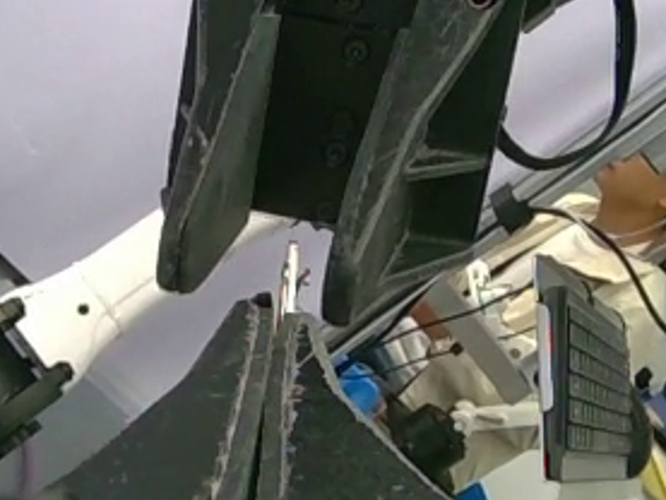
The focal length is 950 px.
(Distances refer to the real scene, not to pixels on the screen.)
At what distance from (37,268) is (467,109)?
721 mm

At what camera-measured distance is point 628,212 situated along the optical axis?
833 millimetres

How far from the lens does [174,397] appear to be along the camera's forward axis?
0.104 m

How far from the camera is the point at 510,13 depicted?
8.33 inches

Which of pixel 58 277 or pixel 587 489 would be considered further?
pixel 587 489

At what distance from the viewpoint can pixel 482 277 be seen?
0.886m

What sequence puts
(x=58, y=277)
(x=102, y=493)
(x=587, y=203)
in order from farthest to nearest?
(x=587, y=203) > (x=58, y=277) > (x=102, y=493)

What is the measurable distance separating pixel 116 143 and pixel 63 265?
0.436 ft

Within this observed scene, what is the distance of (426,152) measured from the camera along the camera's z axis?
0.735ft

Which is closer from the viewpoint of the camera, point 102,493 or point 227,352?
point 102,493

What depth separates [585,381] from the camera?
76.8cm

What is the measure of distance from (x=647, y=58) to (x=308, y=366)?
2.502 feet

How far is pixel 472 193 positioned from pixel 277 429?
0.470ft

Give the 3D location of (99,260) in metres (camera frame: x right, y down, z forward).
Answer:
(-0.139, 0.006, 0.561)

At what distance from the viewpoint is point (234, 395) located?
0.105 metres

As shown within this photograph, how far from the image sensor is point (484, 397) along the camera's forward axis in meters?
1.618

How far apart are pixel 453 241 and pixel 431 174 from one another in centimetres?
1.9

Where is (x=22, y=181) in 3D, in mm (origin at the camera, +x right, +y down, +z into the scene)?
(-277, -61, 835)

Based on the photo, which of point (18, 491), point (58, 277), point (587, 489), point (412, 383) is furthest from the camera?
point (412, 383)

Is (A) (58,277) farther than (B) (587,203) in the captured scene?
No

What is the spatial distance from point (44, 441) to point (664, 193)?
56.5 cm

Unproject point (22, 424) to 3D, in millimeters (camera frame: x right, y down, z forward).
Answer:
(-176, 99, 535)

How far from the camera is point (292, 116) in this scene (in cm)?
23.1
